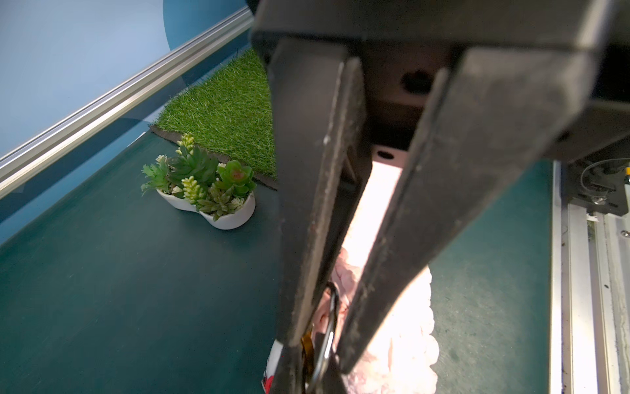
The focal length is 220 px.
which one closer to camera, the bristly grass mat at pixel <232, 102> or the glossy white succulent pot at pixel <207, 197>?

The glossy white succulent pot is in front.

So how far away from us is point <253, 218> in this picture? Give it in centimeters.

32.7 centimeters, roughly.

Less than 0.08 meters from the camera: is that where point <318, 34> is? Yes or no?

Yes.

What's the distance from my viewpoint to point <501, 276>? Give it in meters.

Roughly 0.272 meters.

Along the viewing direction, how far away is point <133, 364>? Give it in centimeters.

About 24.2 centimeters.

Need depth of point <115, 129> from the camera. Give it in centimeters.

Point <115, 129> sits about 41.0 centimeters away.

